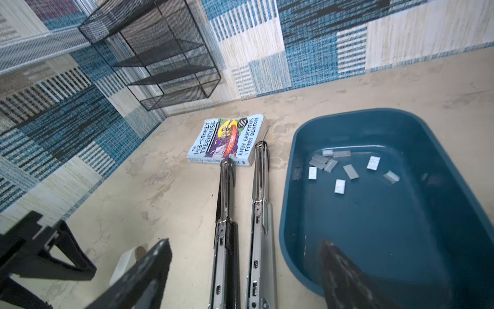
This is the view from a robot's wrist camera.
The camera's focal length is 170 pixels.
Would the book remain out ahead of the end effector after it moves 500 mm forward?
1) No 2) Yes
1
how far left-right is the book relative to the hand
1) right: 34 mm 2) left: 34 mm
2
